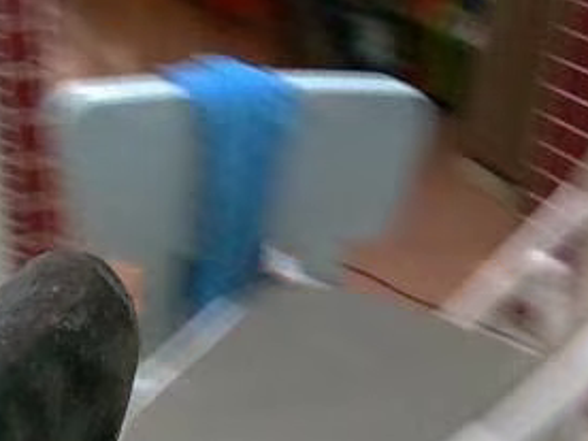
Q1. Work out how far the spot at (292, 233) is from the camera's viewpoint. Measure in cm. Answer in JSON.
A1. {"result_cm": 90.6}

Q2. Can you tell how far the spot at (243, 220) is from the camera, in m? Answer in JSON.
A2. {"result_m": 0.863}

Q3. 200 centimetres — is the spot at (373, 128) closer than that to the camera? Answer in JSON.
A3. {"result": true}

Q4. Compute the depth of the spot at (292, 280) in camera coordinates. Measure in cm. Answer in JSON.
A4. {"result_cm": 96.1}

